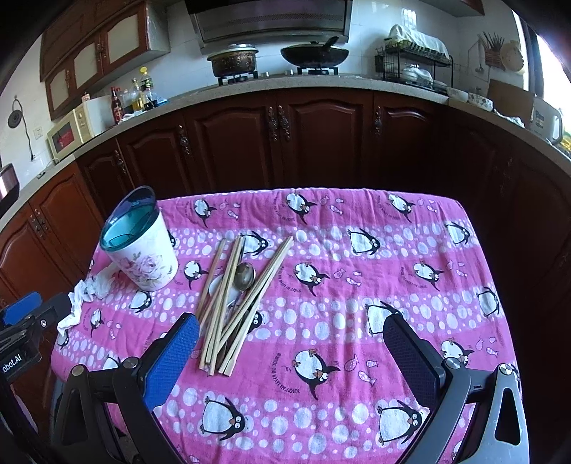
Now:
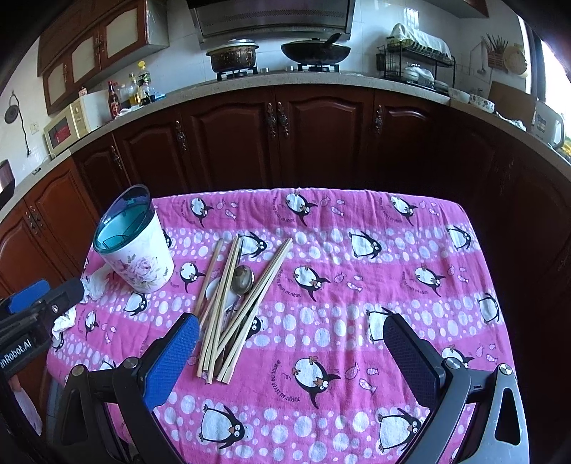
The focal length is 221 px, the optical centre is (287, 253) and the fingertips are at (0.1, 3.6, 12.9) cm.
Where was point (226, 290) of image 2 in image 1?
[228, 286]
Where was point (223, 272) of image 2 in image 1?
[226, 269]
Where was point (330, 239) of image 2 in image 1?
[329, 237]
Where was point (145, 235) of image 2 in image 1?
[150, 233]
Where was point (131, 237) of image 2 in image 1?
[136, 235]
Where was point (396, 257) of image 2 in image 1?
[395, 253]
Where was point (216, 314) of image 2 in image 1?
[218, 310]
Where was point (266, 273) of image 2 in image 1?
[267, 269]
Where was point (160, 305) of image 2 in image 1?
[164, 302]
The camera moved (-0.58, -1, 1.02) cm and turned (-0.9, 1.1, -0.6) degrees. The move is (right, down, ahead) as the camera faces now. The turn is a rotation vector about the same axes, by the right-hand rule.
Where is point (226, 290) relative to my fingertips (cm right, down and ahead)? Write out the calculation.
Match in image 1: (228, 286)
Lens distortion: small
Without the rotation = (228, 286) rotated by (0.9, -1.1, 0.6) degrees = (223, 282)
Disparity in y = 282 - 290 = -8 px, too small to triangulate
Depth by eye: about 29.5 cm
Right of the camera: about -8.6 cm
Down from the camera: about 5.0 cm
From the fingertips = (right, down, depth) - fingertips = (-8.6, 5.0, 29.5) - (0.1, 3.6, 12.9) = (-8.7, 1.4, 16.6) cm
Would closing now pinch that exact spot? no
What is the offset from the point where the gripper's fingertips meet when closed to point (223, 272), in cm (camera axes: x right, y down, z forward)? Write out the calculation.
Match in image 1: (226, 269)
Lens distortion: small
Without the rotation = (226, 269) rotated by (0.9, -1.1, 0.6) degrees = (221, 265)
Disparity in y = 265 - 272 = -7 px, too small to triangulate
Depth by eye: about 31.8 cm
Right of the camera: about -9.5 cm
Down from the camera: about 2.8 cm
From the fingertips = (right, down, depth) - fingertips = (-9.5, 2.8, 31.8) - (0.1, 3.6, 12.9) = (-9.6, -0.8, 18.9) cm
Would closing now pinch that exact spot? no
